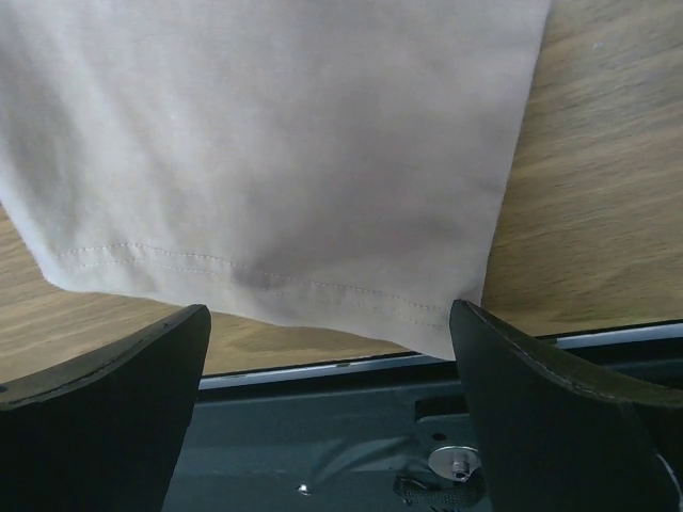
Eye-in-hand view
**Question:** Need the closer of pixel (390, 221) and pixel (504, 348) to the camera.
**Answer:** Pixel (504, 348).

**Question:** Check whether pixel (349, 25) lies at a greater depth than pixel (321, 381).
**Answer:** No.

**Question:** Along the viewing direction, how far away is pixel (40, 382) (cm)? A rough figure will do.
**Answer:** About 8 centimetres.

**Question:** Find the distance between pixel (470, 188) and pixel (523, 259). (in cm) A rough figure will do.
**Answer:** About 3 centimetres.

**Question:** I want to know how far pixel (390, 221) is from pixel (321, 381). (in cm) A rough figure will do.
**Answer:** About 9 centimetres.

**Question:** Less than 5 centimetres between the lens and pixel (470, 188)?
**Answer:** No.

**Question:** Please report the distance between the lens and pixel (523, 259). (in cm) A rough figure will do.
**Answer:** About 14 centimetres.

